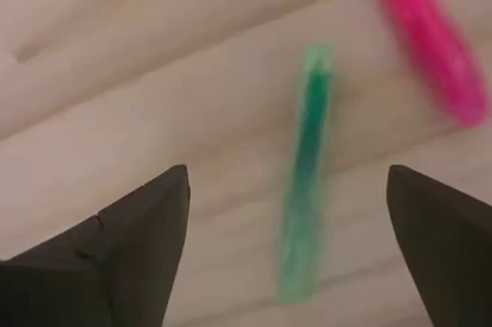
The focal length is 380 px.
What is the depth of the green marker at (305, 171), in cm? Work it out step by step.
Real size ≈ 9.3 cm
Opposite edges: (296, 300), (314, 45)
Size in pixels = √((314 - 296)² + (300 - 45)²) = 256 px
Distance from the camera = focal length · real size / size in pixels = 380 · 9.3 / 256 = 13.8 cm
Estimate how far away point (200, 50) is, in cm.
12.9
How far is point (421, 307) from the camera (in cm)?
13.6
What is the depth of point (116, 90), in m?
0.135
